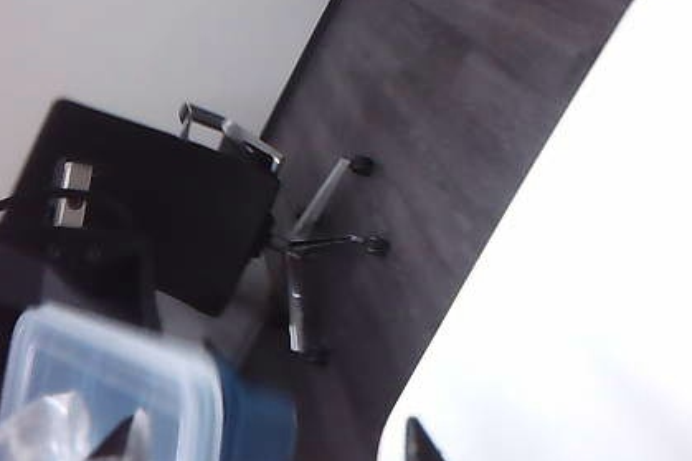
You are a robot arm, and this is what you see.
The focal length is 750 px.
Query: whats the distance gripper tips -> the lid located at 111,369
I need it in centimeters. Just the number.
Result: 10.7
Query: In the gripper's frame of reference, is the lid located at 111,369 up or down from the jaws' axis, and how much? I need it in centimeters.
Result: down: 6.7
